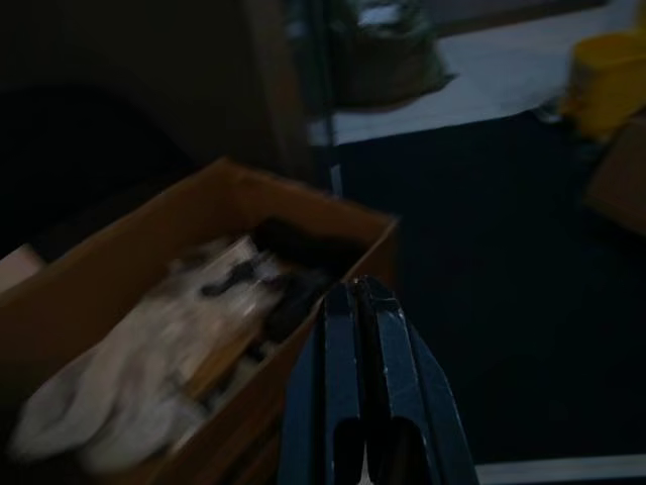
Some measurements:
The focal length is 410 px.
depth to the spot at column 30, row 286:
48.1cm
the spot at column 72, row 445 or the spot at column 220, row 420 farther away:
the spot at column 72, row 445
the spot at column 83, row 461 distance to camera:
45.6cm
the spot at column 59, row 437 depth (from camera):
44.7cm
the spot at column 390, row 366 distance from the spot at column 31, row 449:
53.0cm
